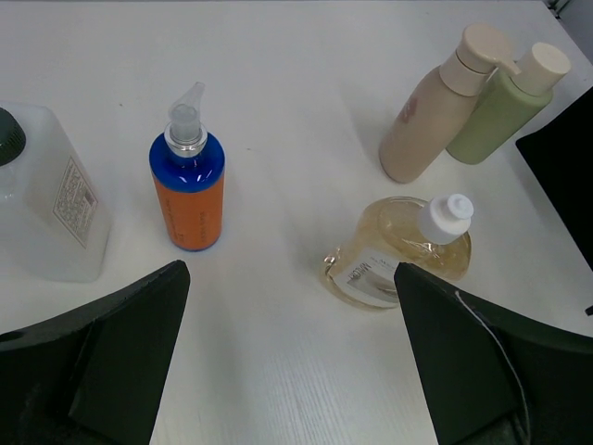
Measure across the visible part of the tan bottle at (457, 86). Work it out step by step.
Real size ≈ 18.3 cm
Opposite edges: (382, 164), (505, 37)
Size in the image = √((505 - 382)² + (164 - 37)²) = 177 px
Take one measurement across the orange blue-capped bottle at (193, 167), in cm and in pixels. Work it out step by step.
Real size ≈ 5.4 cm
Opposite edges: (153, 178), (225, 160)
Size in the image = √((225 - 153)² + (178 - 160)²) = 74 px
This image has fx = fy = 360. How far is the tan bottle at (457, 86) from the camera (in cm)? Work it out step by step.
Depth = focal length · real size / size in the image = 360 · 18.3 / 177 = 37.2 cm
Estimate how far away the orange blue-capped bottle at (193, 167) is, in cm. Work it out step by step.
Depth = focal length · real size / size in the image = 360 · 5.4 / 74 = 26.3 cm
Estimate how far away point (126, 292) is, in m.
0.107
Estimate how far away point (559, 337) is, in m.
0.074
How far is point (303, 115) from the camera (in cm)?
48.1
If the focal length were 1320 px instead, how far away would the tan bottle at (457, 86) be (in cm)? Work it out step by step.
Depth = focal length · real size / size in the image = 1320 · 18.3 / 177 = 136.5 cm
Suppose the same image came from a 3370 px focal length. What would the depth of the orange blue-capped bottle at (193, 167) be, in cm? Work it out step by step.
Depth = focal length · real size / size in the image = 3370 · 5.4 / 74 = 245.9 cm
